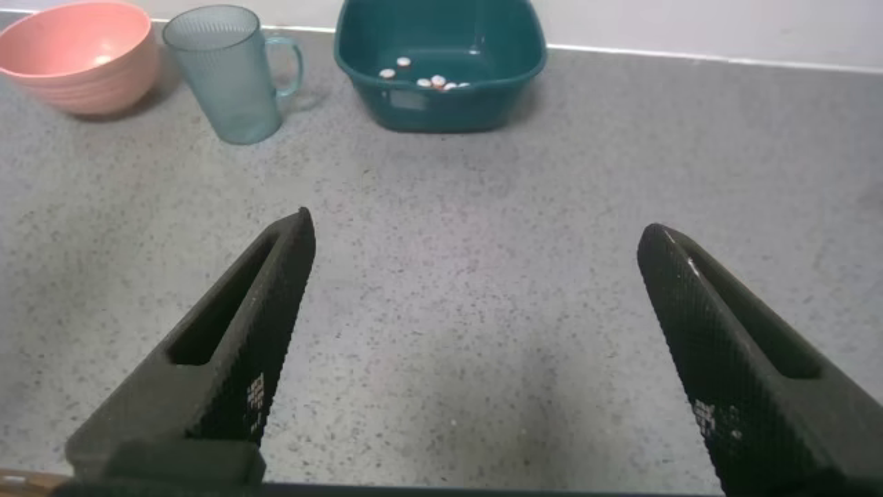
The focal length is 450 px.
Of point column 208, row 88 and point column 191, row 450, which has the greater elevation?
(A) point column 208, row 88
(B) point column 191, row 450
(B) point column 191, row 450
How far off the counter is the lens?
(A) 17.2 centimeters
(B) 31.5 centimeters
(B) 31.5 centimeters
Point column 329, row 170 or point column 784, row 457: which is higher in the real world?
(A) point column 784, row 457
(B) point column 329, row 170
(A) point column 784, row 457
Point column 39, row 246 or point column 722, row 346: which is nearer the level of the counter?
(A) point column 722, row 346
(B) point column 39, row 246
(B) point column 39, row 246
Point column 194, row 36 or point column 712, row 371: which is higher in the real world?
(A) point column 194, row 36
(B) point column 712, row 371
(B) point column 712, row 371
